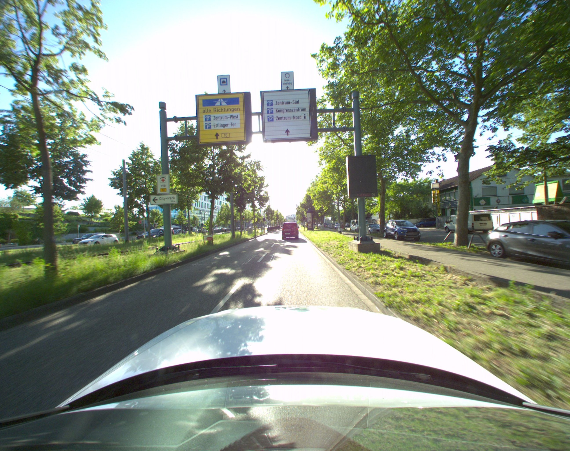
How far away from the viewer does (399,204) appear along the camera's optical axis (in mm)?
43762

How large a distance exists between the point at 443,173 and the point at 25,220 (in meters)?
63.1

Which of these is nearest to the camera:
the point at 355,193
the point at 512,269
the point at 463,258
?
the point at 512,269

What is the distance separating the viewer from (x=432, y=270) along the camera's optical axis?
5654mm

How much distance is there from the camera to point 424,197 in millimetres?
39945

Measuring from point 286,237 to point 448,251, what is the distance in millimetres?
14994

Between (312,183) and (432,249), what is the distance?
127ft

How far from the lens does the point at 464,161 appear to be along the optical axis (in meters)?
10.3

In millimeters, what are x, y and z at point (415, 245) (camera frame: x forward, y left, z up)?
(11066, -6544, -1096)

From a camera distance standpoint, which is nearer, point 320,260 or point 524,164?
point 320,260

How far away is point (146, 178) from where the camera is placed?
80.7 ft

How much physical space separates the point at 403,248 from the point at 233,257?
803 centimetres

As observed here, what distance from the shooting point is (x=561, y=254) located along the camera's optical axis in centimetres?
596

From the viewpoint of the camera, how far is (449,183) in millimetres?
40129

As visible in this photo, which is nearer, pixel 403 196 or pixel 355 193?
pixel 355 193

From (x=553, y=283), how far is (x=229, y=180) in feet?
48.0

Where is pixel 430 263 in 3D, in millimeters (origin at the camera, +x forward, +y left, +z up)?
(6120, -4067, -1111)

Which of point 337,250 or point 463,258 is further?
point 337,250

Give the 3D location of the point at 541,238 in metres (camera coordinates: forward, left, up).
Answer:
(6.47, -7.65, -0.43)

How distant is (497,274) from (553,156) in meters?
17.7

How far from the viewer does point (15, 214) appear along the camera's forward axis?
123 ft

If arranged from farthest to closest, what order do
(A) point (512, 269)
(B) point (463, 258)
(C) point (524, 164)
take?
(C) point (524, 164)
(B) point (463, 258)
(A) point (512, 269)

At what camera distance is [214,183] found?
506 inches
